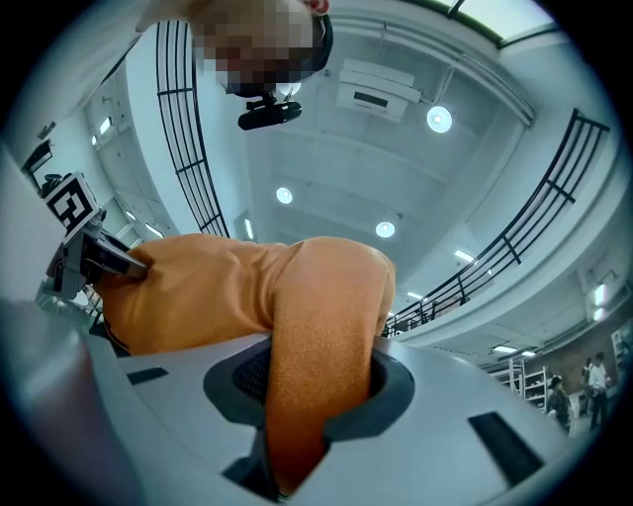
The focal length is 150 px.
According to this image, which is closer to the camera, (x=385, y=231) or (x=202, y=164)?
(x=202, y=164)

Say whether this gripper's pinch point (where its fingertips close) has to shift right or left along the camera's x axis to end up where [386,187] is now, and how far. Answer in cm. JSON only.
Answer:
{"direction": "right", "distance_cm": 227.8}

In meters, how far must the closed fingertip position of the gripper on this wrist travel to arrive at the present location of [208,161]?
4.32

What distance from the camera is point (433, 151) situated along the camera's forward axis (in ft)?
9.47

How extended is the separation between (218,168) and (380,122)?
440.0 centimetres

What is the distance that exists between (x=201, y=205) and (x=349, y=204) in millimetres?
4561

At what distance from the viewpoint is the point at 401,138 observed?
3.04m

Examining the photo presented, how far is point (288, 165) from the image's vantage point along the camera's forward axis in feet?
15.31

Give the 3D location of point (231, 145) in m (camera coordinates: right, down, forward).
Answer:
(-2.238, -2.987, 3.260)

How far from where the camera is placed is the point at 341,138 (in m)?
3.58

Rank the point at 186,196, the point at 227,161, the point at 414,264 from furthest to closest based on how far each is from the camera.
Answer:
the point at 414,264
the point at 227,161
the point at 186,196

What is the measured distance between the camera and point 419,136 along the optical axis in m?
2.79

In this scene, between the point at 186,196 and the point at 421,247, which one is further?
the point at 421,247

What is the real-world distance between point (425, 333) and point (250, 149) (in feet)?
22.55

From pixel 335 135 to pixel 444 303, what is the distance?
5.50m

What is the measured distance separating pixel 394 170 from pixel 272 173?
4137 millimetres

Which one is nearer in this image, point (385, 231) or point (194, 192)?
point (194, 192)

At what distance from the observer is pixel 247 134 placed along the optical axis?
3.48 meters

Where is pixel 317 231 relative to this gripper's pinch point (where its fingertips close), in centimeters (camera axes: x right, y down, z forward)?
(20.0, -104.6, 637.7)

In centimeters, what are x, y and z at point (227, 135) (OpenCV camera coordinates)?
(-224.2, -311.3, 298.0)

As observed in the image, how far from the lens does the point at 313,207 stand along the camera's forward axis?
564.8 centimetres

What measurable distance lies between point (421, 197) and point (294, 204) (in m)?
4.58

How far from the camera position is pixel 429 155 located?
9.867 ft

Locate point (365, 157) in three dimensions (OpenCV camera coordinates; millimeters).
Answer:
(1504, -2809, 3756)

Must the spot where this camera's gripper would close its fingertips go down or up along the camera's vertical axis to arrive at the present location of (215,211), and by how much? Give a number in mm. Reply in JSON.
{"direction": "up", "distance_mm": 1239}

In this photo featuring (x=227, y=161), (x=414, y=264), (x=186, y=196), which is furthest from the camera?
(x=414, y=264)

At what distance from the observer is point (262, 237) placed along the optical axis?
662.9cm
